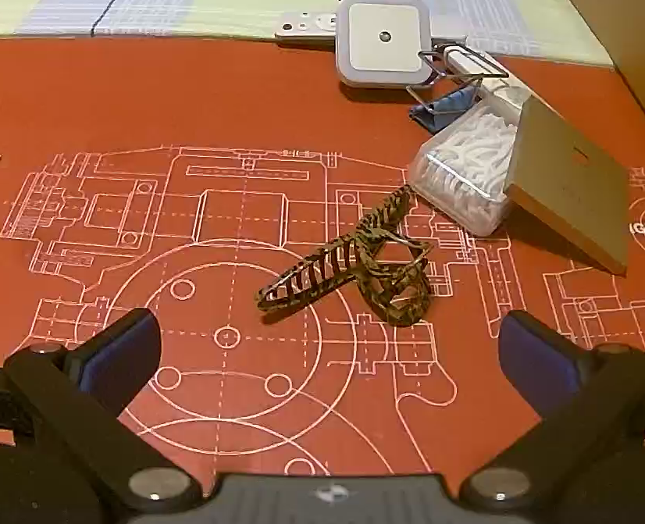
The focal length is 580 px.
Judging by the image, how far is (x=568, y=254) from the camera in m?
0.303

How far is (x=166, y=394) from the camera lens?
24.0 cm

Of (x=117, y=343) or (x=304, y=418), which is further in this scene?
(x=304, y=418)

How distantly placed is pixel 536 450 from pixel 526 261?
0.244 m

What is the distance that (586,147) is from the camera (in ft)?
1.070

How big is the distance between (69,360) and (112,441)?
3.1 centimetres

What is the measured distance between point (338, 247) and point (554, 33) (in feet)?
1.063

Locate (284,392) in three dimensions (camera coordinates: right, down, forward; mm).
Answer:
(-16, 56, 246)

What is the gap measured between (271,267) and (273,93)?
147 mm

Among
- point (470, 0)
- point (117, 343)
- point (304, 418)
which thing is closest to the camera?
point (117, 343)

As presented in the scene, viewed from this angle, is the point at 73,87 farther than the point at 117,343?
Yes

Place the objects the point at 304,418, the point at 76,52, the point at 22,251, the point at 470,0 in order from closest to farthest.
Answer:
the point at 304,418 → the point at 22,251 → the point at 76,52 → the point at 470,0

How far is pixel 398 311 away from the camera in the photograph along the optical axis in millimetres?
269

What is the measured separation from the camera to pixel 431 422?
24.0 cm

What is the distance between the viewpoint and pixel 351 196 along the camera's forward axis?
322mm

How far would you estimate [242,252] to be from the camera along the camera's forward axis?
0.292 m

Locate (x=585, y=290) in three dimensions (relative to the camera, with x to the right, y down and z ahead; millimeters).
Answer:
(138, 19, 287)

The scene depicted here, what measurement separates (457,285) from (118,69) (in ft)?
0.921

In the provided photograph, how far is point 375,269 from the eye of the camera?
285 mm

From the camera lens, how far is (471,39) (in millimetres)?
439

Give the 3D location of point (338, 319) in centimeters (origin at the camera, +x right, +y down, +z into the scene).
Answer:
(0.7, 2.7, 27.2)

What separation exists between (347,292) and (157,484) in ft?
0.720

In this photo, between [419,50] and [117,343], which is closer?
[117,343]
